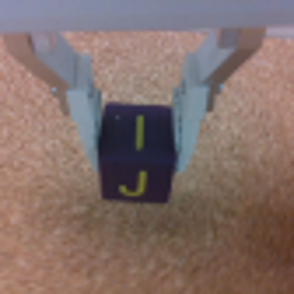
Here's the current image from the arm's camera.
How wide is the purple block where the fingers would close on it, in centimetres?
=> 3.5 centimeters
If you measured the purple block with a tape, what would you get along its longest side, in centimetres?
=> 5.3 centimeters
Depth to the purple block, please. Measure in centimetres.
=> 17.5 centimeters
